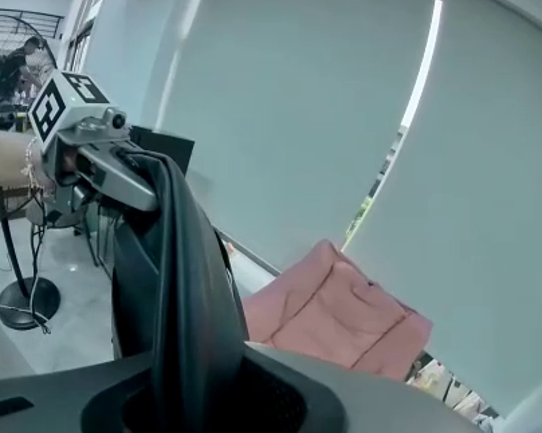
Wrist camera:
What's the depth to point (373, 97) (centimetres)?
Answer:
I'd say 97.7cm.
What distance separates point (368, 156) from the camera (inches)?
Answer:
It's about 40.7in away.
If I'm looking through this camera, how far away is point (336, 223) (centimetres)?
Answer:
About 113.7cm.
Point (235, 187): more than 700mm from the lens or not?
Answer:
yep
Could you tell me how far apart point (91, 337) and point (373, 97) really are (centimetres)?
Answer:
I get 195.1cm.
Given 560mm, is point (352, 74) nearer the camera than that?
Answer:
nope
